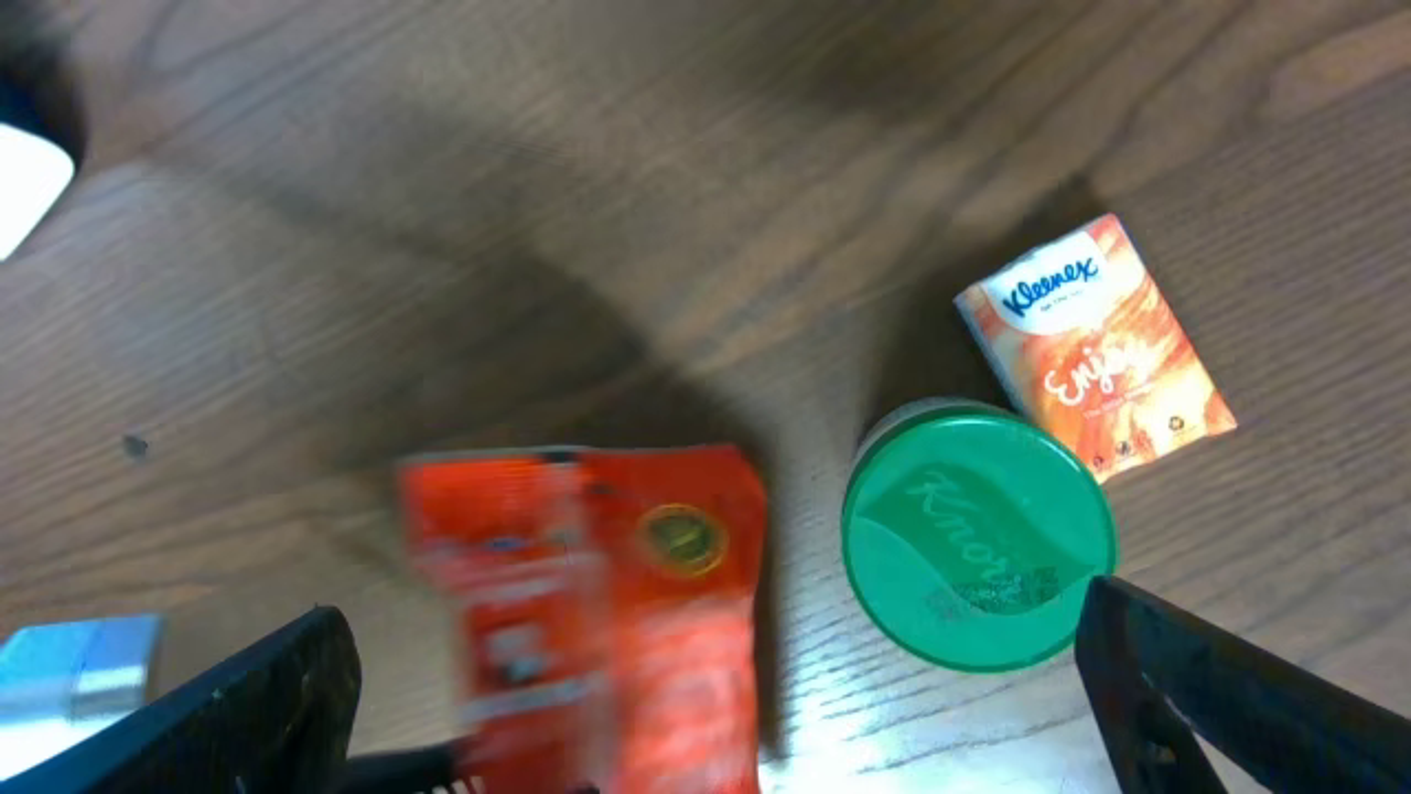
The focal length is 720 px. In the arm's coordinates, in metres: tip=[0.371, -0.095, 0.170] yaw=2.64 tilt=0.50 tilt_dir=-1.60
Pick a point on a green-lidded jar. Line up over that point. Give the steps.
Green-lidded jar: pixel (977, 517)
Where the gripper would land: (816, 493)
Gap right in the image ≈ 0.047 m
Gap up in the image ≈ 0.006 m (measured parallel to the ground, though from here the point appears below the landing spot)
Image right, in the arm's axes = (cos(yaw), sin(yaw)) = (cos(2.64), sin(2.64)) = (-0.877, 0.481)
Image up, in the arm's axes = (-sin(yaw), cos(yaw)) = (-0.481, -0.877)
Move = gap right · image right + gap up · image up = 0.047 · (-0.877, 0.481) + 0.006 · (-0.481, -0.877) = (-0.044, 0.017) m
Target = tip + move = (0.371, -0.095) + (-0.044, 0.017) = (0.327, -0.078) m
Length of the move = √((-0.044)² + 0.017²) = 0.047 m
Lined up before the move (within 0.02 m)? 0.047 ≥ 0.02, so no
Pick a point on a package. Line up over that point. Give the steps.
Package: pixel (1074, 329)
Where the gripper would land: (816, 493)
Gap right in the image ≈ 0.081 m
Gap up in the image ≈ 0.057 m
Image right, in the arm's axes = (cos(yaw), sin(yaw)) = (cos(2.64), sin(2.64)) = (-0.877, 0.481)
Image up, in the arm's axes = (-sin(yaw), cos(yaw)) = (-0.481, -0.877)
Move = gap right · image right + gap up · image up = 0.081 · (-0.877, 0.481) + 0.057 · (-0.481, -0.877) = (-0.098, -0.011) m
Target = tip + move = (0.371, -0.095) + (-0.098, -0.011) = (0.273, -0.106) m
Length of the move = √((-0.098)² + (-0.011)²) = 0.099 m
Lined up before the move (within 0.02 m)? 0.099 ≥ 0.02, so no
